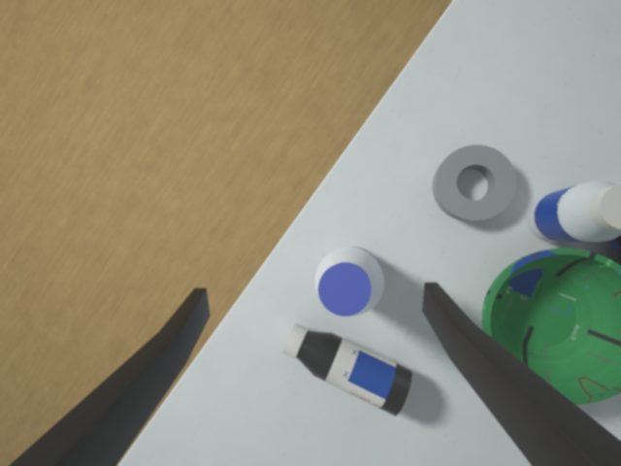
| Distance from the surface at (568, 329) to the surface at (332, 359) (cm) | 20.8 centimeters |
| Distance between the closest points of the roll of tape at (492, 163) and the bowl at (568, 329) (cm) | 4.2 centimeters |
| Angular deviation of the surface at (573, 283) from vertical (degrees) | 44 deg |
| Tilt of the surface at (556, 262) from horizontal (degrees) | 60 deg |
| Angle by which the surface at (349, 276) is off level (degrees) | 0 deg |
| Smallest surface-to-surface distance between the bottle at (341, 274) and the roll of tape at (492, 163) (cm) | 7.7 centimeters |
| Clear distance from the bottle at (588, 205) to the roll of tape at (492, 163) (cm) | 2.1 centimeters |
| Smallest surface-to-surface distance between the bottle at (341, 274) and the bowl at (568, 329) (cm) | 8.3 centimeters |
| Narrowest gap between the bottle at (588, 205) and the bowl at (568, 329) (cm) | 0.6 centimeters |
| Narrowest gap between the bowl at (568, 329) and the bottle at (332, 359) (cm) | 6.6 centimeters |
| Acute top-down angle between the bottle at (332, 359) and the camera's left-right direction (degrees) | 23 deg |
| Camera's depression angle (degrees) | 80 deg |
